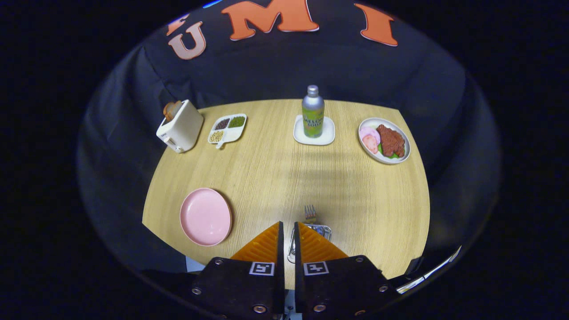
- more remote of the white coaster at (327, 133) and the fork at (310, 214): the white coaster
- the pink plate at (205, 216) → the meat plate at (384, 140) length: 63.1 centimeters
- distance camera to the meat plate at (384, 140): 38.9 centimeters
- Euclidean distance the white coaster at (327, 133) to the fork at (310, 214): 29.7 centimeters
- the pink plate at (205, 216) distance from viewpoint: 37.7 centimeters
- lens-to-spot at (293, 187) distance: 39.6 centimeters
